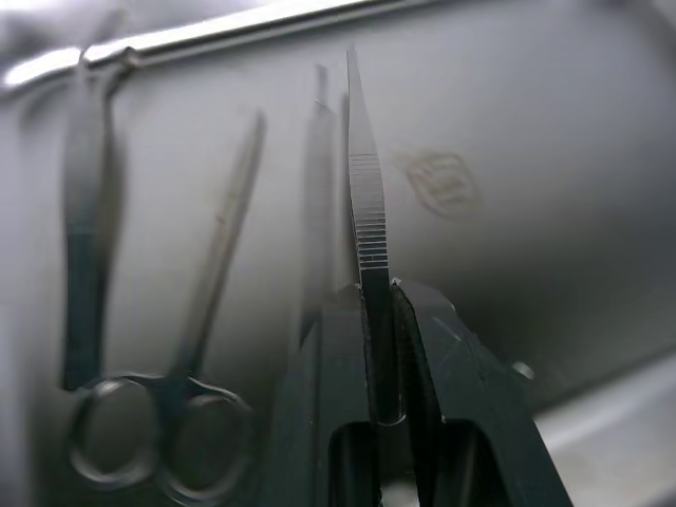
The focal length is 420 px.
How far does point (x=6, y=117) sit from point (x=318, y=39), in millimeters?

Around 100 mm, point to point.

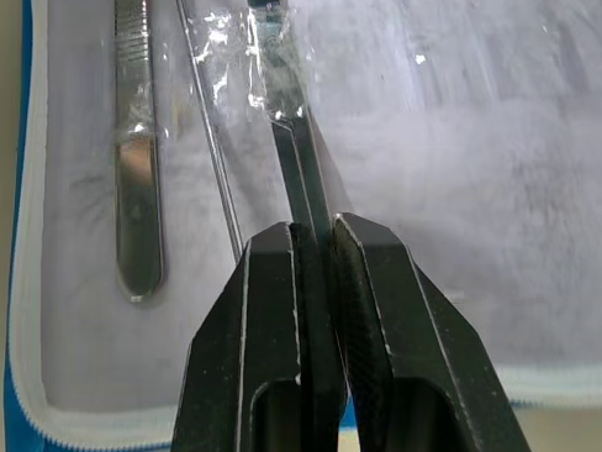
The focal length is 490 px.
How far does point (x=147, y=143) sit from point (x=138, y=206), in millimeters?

Around 16 mm, point to point.

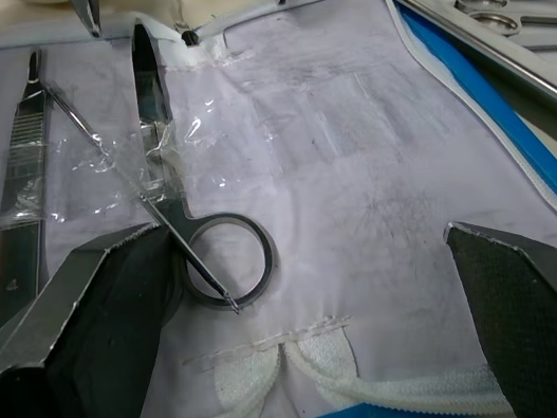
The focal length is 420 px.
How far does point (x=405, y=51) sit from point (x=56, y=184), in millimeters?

Around 120 mm, point to point.

